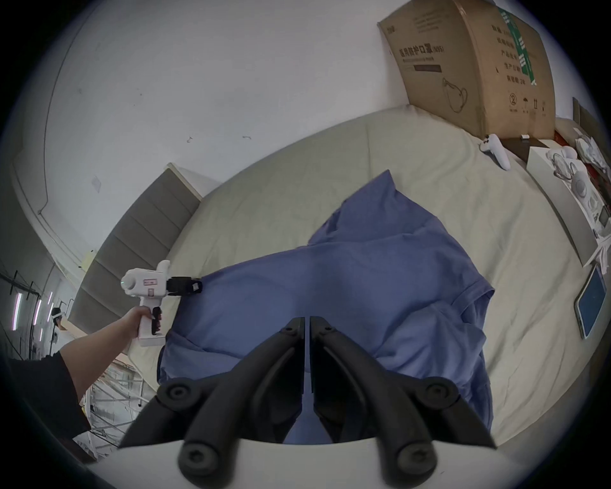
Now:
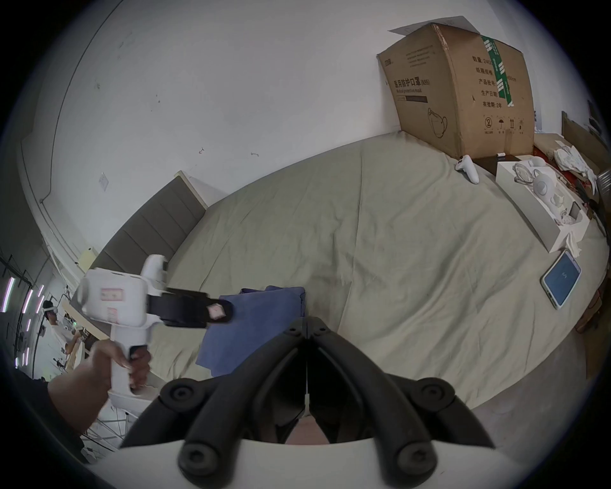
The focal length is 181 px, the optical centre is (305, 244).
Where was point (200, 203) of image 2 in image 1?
[194, 194]
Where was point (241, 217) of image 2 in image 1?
[233, 209]
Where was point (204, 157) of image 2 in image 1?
[193, 145]
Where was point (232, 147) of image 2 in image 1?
[222, 132]
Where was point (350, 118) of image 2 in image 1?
[352, 92]
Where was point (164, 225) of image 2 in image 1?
[155, 222]
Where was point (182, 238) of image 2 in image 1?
[176, 234]
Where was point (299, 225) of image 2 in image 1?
[296, 219]
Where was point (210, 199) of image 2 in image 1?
[204, 189]
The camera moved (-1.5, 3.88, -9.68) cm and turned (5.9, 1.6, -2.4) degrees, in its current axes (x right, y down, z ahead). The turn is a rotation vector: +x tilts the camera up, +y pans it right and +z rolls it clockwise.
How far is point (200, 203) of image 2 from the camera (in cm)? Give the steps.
Match in image 1: (194, 194)
Lens distortion: too large to triangulate
Depth ≈ 123.8 cm
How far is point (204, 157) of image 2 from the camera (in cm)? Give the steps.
Match in image 1: (193, 145)
Lens distortion: too large to triangulate
Depth ≈ 104.8 cm
